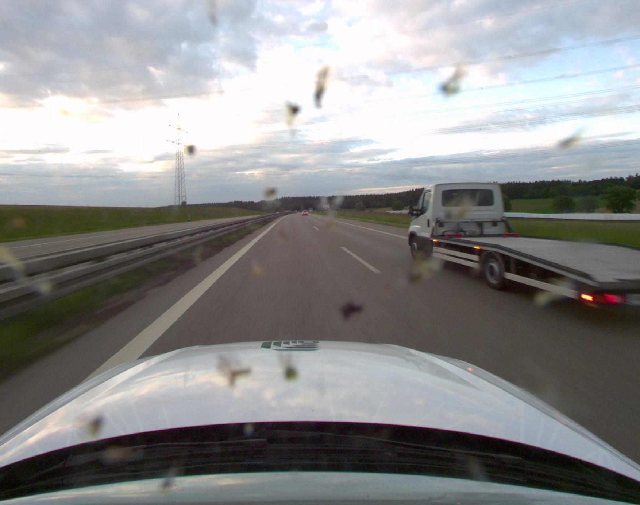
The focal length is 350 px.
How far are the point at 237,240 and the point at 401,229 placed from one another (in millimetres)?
12775

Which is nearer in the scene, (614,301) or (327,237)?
(614,301)

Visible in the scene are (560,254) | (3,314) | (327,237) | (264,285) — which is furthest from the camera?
(327,237)

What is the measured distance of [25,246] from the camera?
60.4ft

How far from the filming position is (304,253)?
40.1 feet

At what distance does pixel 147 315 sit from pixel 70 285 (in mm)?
1139

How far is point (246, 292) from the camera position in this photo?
21.3ft

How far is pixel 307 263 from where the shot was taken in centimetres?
998

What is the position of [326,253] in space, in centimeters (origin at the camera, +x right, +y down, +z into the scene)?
(17, 1, 1211)

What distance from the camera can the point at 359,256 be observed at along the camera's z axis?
37.4 ft

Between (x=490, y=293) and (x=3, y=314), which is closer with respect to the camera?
(x=3, y=314)

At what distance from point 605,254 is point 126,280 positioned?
820 centimetres

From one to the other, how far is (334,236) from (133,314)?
15.2m

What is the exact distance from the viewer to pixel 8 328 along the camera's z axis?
3870 mm

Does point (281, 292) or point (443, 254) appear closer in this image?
point (281, 292)

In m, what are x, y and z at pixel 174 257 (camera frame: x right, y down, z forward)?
(-4.27, 0.15, 10.14)

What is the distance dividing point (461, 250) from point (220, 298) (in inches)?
222

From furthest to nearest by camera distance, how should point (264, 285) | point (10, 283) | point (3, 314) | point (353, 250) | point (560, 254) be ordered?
point (353, 250) > point (264, 285) > point (560, 254) > point (10, 283) > point (3, 314)

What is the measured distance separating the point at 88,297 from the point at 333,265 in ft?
19.1

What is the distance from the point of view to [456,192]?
27.6ft

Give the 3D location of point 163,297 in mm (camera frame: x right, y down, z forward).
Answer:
(-2739, 776, 6079)

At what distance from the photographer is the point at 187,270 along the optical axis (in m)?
8.84

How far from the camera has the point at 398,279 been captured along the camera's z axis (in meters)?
7.82
